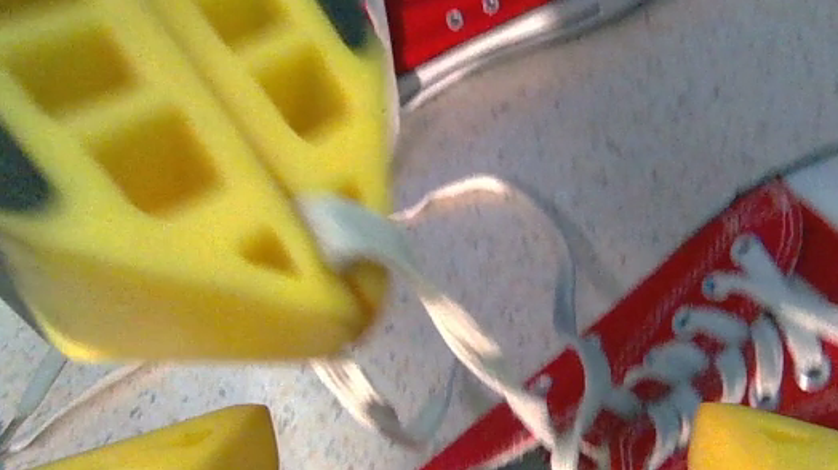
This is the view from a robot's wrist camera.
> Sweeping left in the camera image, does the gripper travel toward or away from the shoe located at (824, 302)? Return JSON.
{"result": "away from"}
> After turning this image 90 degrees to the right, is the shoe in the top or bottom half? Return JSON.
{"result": "bottom"}
